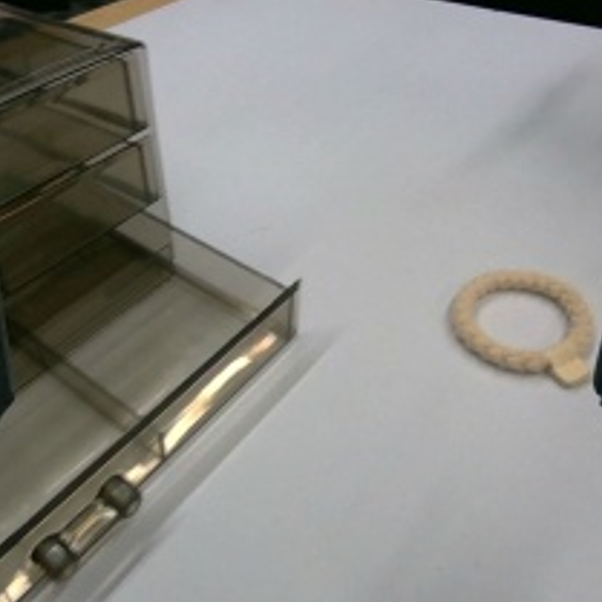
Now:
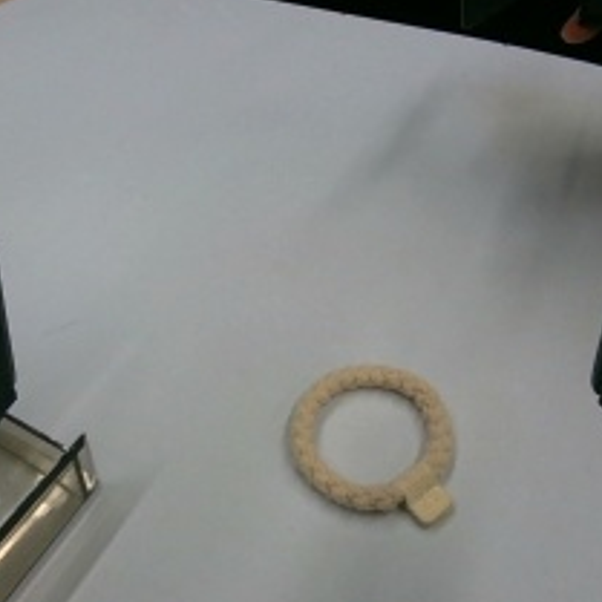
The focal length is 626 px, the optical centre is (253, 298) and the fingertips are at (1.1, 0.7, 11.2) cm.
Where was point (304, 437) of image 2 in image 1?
[465, 313]
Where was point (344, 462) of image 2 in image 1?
[498, 335]
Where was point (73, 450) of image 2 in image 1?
[291, 289]
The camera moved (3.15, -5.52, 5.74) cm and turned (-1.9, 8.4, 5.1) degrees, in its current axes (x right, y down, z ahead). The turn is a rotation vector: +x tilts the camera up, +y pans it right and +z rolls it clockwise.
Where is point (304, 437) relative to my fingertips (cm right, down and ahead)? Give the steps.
Same point in image 1: (465, 313)
Lens distortion: small
With the camera's turn undone = (465, 313) rotated by (1.9, -8.4, -5.1) degrees = (367, 278)
Disparity in y = 278 − 437 = -159 px
Pixels from centre = 278 − 298 = -20 px
Depth = (focal length × move down − pixels from centre × move ahead) / disparity = (626 × (-5.52) − (-20) × 5.74) / (-159) = (-3455.52 − (-114.8)) / (-159) = -3340.72 / (-159) = 21.0 cm
Right of the camera = (x − centre x) × depth / focal length = (304 − 253) × 21.0 / 626 = 1.7 cm
Down from the camera = (y − centre y) × depth / focal length = (437 − 298) × 21.0 / 626 = 4.7 cm
From the fingertips = (right, down, depth) − fingertips = (1.7, 4.7, 21.0) − (1.1, 0.7, 11.2) = (0.6, 4.0, 9.8) cm
Between the fingers? no
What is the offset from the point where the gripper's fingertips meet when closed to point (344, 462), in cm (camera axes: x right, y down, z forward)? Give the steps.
Same point in image 1: (498, 335)
Lens distortion: small
With the camera's turn undone = (498, 335) rotated by (1.9, -8.4, -5.1) degrees = (398, 296)
Disparity in y = 296 − 462 = -166 px
Pixels from centre = 296 − 298 = -2 px
Depth = (focal length × move down − pixels from centre × move ahead) / disparity = (626 × (-5.52) − (-2) × 5.74) / (-166) = (-3455.52 − (-11.48)) / (-166) = -3444.04 / (-166) = 20.7 cm
Right of the camera = (x − centre x) × depth / focal length = (344 − 253) × 20.7 / 626 = 3.0 cm
Down from the camera = (y − centre y) × depth / focal length = (462 − 298) × 20.7 / 626 = 5.4 cm
From the fingertips = (right, down, depth) − fingertips = (3.0, 5.4, 20.7) − (1.1, 0.7, 11.2) = (1.9, 4.7, 9.5) cm
Between the fingers? no
